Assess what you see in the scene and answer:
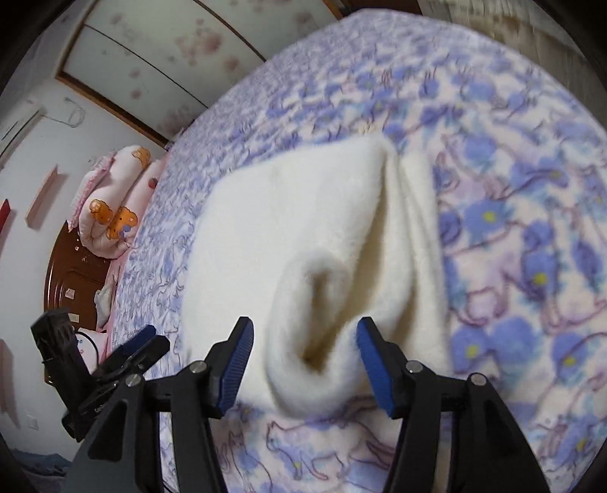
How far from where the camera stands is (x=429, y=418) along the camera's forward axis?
5.1cm

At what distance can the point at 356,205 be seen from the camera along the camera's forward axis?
0.170 meters

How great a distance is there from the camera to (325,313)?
6.01 inches

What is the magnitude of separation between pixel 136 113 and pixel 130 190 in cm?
142.2

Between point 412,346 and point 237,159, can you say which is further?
point 237,159

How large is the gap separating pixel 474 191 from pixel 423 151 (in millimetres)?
81

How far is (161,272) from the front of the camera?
54.4cm

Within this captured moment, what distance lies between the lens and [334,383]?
142 mm

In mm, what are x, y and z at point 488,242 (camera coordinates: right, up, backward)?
(162, 16, -156)

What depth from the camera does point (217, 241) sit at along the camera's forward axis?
27.7 cm

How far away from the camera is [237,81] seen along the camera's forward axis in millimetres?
1519

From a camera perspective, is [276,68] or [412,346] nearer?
[412,346]

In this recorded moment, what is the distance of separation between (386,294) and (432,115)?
0.241 m

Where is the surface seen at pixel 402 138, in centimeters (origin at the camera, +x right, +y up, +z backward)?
(12.4, 15.4, -24.4)

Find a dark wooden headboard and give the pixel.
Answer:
(72, 273)

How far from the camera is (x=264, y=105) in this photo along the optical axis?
0.567m

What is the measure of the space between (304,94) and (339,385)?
558 mm
